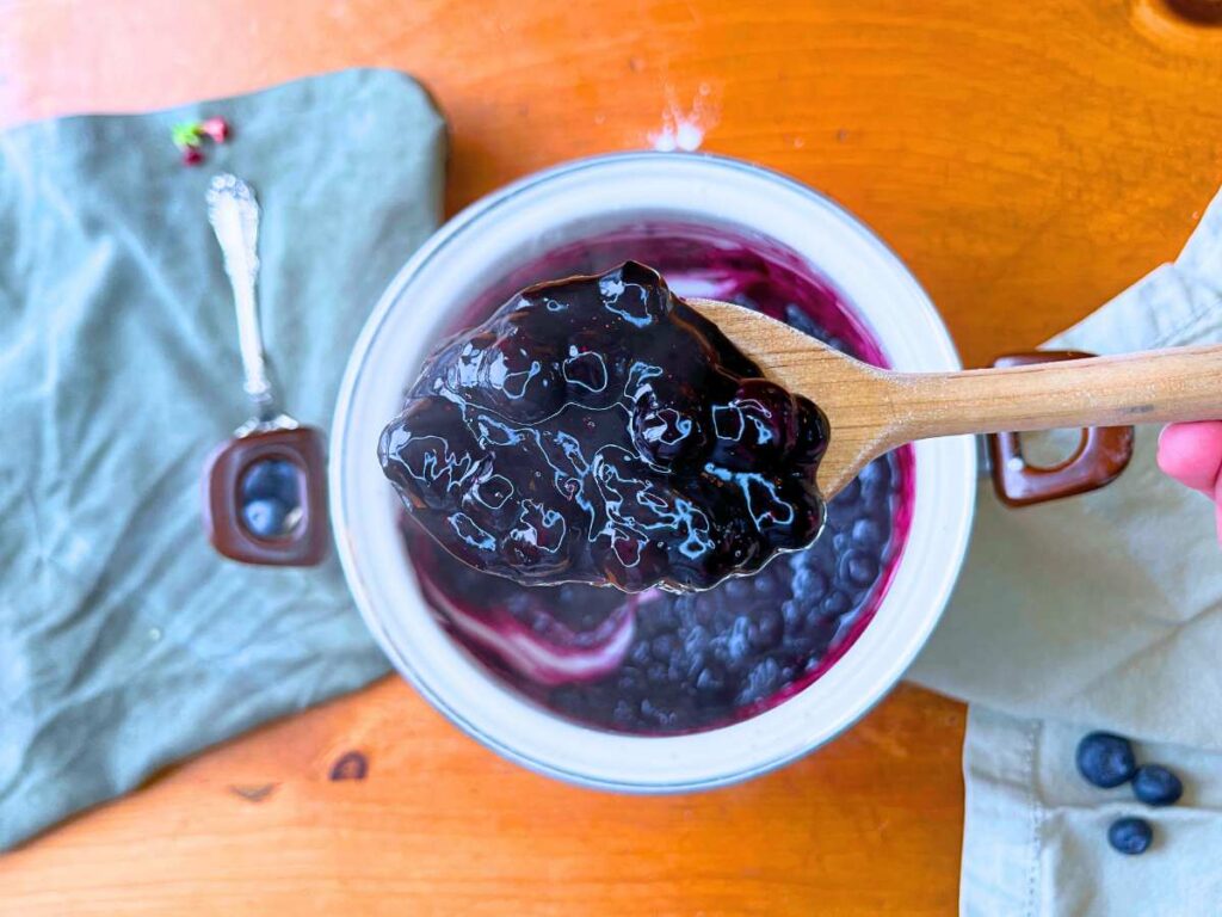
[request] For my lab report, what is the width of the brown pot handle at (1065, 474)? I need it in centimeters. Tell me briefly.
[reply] Maybe 4.7 cm.
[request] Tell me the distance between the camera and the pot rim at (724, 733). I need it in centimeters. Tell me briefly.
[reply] It's about 49.7 cm away.
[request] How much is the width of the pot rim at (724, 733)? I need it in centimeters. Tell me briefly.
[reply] I'd put it at 19.9 cm.
